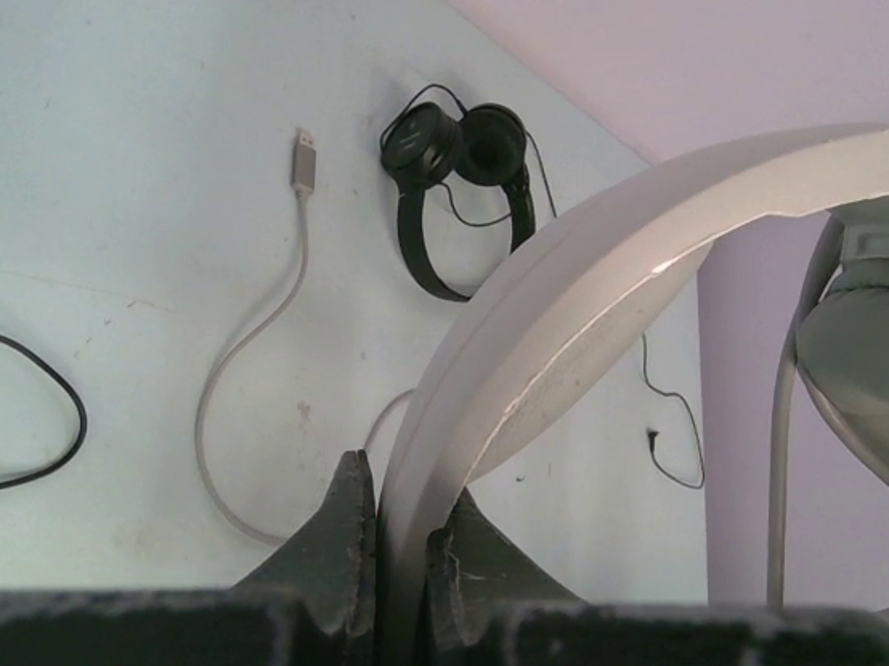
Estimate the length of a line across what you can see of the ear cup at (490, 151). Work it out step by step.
Real size ≈ 7.0 cm
Edge pixels: (488, 186), (494, 104)
Size in the image = √((494 − 488)² + (186 − 104)²) = 82 px
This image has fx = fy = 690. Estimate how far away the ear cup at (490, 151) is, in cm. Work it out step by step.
Depth = focal length × real size / size in the image = 690 × 7.0 / 82 = 58.9 cm
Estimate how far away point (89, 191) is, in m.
0.417
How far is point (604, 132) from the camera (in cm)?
84.5
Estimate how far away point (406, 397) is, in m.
0.564
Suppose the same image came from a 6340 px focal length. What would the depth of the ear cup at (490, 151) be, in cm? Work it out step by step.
Depth = focal length × real size / size in the image = 6340 × 7.0 / 82 = 541.2 cm
